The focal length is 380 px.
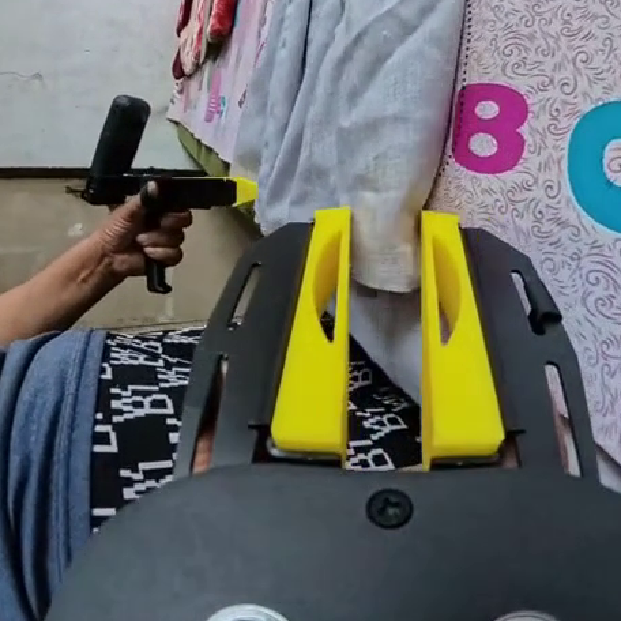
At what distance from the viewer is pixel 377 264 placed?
170 mm

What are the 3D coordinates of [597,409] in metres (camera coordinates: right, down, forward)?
(0.106, 0.045, 0.120)

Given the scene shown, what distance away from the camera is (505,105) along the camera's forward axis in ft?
0.451

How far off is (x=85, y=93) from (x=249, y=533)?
7.005 ft

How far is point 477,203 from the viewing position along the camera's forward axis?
0.163 meters

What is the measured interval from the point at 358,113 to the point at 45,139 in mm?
2073

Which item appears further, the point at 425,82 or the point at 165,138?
the point at 165,138

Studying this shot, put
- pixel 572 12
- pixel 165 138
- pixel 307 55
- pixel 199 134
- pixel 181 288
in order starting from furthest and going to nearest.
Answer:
pixel 181 288, pixel 165 138, pixel 199 134, pixel 307 55, pixel 572 12

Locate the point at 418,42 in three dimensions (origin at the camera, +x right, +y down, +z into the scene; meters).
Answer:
(0.050, -0.128, 0.148)

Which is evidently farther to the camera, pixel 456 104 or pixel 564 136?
pixel 456 104

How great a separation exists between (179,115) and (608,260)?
1965 mm

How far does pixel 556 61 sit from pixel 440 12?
0.066 metres

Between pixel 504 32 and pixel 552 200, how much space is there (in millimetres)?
86

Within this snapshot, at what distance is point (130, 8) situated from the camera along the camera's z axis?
1.400 m

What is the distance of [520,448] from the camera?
61 millimetres

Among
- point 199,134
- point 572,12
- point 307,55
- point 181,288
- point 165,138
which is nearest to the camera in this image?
point 572,12

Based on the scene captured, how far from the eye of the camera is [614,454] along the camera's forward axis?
0.112 meters

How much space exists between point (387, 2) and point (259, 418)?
0.678 feet

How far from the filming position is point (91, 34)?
1.399 metres

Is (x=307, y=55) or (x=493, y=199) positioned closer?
(x=493, y=199)

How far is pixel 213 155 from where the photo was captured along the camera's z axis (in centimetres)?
81.6

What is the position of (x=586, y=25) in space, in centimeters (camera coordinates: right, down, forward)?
(10.8, -10.9, 9.5)

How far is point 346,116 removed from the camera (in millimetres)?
195
